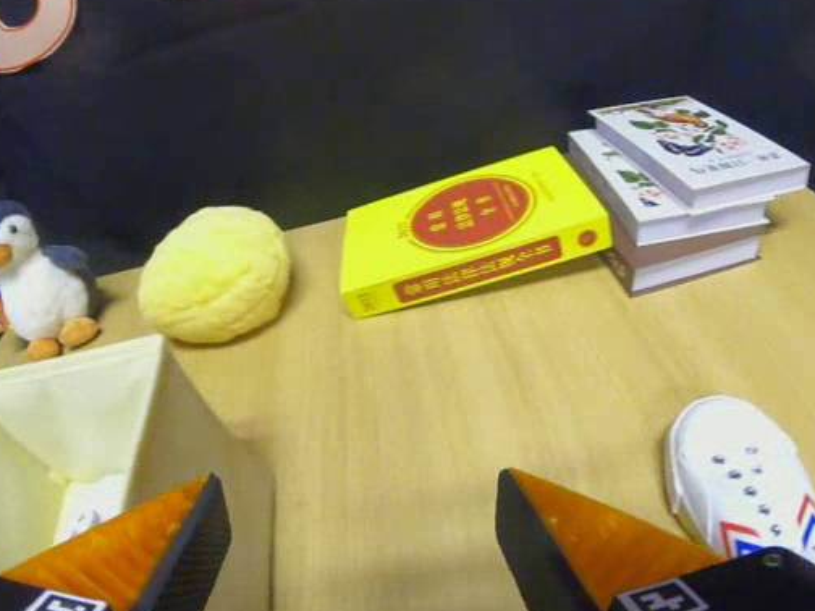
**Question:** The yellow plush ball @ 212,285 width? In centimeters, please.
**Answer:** 15.0 cm.

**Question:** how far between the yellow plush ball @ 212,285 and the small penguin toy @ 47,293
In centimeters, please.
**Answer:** 27.7 cm.

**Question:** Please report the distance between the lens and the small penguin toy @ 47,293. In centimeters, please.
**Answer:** 59.5 cm.

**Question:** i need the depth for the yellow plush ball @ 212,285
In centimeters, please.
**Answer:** 49.0 cm.

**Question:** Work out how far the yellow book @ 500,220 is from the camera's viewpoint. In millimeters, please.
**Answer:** 490 mm.

